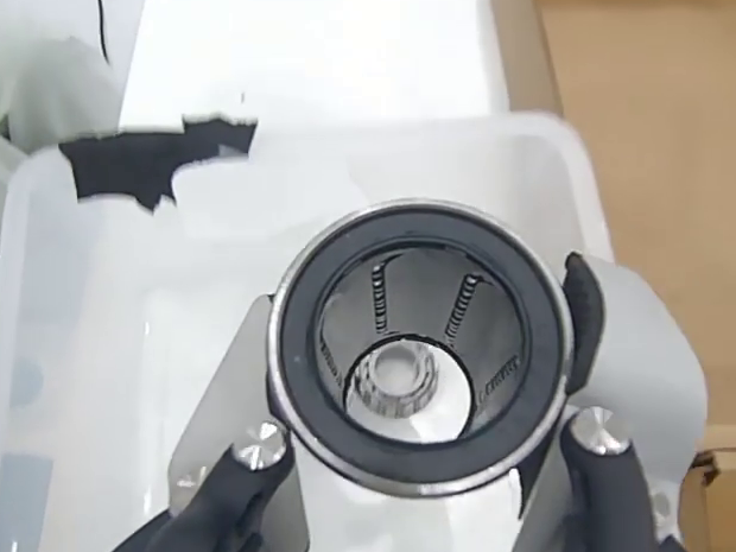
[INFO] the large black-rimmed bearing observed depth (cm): 9.9
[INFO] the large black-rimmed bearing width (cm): 5.0
